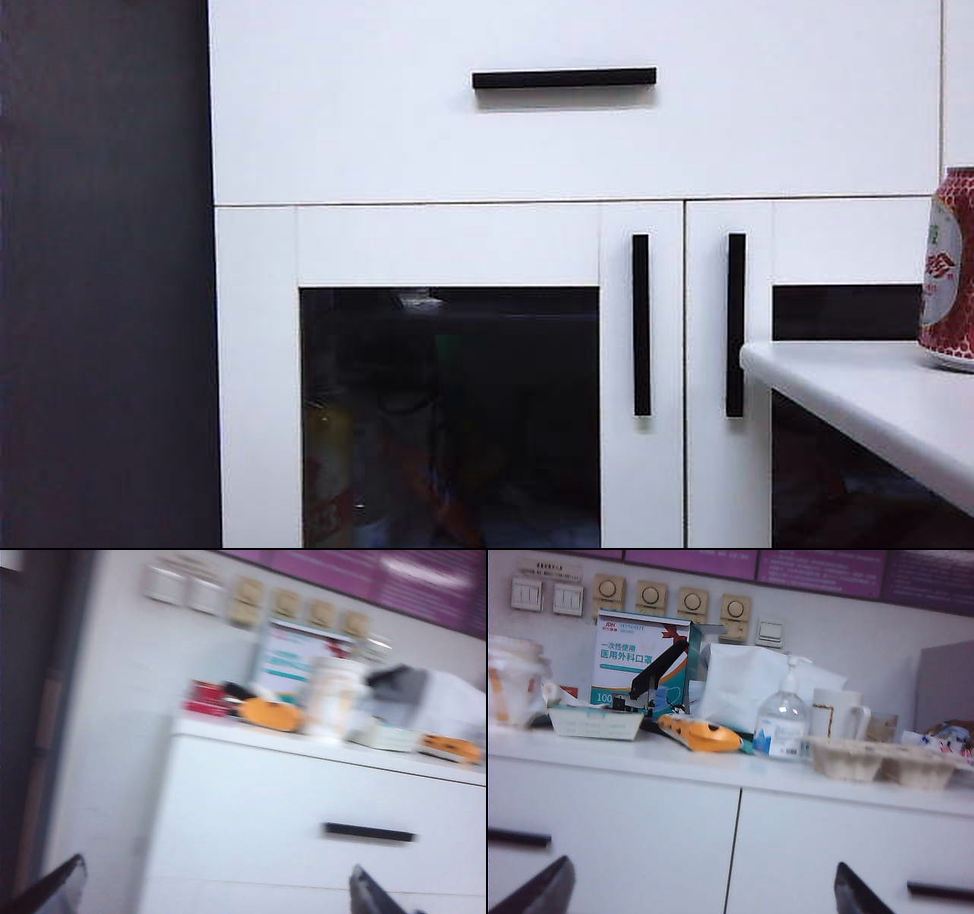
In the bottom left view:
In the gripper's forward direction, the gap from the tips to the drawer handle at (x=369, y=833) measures 29.8 centimeters.
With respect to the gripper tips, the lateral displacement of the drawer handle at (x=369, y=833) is 17.6 centimeters right.
